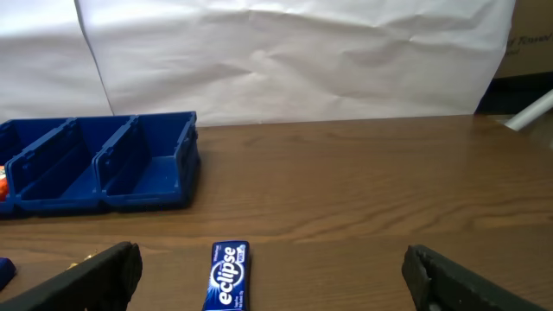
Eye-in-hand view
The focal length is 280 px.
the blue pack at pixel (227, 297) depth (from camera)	0.240 m
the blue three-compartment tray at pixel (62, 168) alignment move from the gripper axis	Left: 0.320 m / down: 0.138 m
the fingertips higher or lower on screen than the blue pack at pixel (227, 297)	Higher
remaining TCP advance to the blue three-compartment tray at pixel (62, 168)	0.280 m
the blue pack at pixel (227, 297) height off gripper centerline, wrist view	Down: 0.145 m
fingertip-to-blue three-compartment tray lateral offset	Left: 0.320 m
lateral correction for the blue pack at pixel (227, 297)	Left
